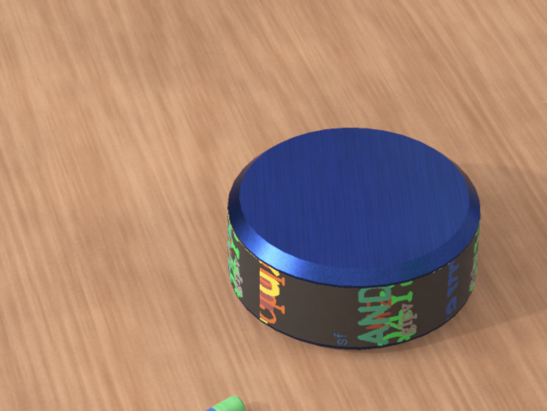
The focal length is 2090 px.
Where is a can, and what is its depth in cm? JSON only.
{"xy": [353, 238], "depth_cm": 68.2}
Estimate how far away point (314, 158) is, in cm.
71.6
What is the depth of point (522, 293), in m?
0.714
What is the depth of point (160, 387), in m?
0.677
